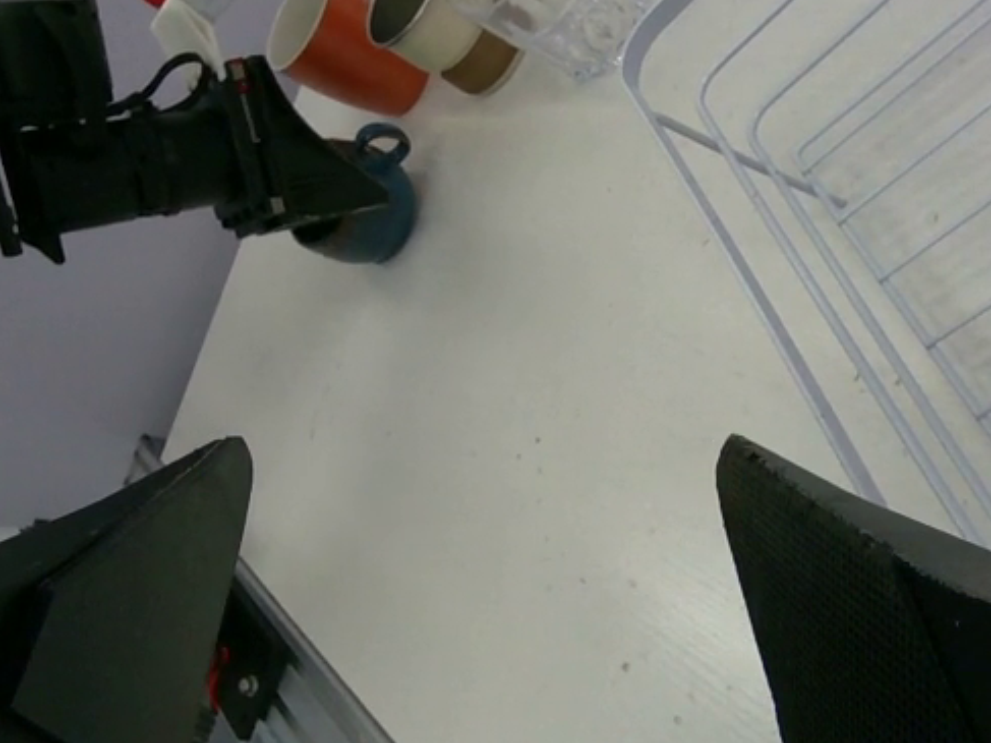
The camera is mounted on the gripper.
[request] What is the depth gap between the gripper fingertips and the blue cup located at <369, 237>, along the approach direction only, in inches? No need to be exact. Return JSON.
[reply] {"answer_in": 13}
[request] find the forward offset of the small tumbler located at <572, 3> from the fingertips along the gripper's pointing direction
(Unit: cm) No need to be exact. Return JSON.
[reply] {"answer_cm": 33}
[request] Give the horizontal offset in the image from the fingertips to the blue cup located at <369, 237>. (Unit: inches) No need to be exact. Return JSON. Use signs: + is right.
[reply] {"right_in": -3}
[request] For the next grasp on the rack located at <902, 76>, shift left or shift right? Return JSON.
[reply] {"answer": "right"}
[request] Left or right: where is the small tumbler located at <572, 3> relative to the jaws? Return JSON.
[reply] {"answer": "right"}
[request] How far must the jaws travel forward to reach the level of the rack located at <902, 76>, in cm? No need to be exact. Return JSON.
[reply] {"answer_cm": 21}
